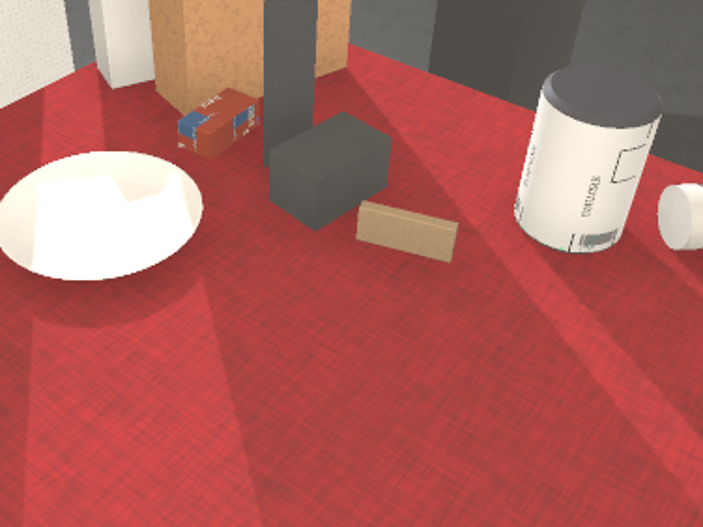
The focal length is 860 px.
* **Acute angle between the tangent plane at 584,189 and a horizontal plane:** 90 deg
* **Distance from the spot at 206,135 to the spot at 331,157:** 0.112 meters
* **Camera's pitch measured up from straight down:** 48 deg
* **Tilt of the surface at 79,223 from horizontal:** 0 deg
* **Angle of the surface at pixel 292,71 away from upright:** 0 deg
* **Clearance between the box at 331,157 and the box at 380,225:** 0.021 meters
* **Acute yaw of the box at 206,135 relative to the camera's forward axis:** 28 deg
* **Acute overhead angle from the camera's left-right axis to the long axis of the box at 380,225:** 17 deg
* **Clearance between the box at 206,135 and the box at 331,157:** 0.067 meters
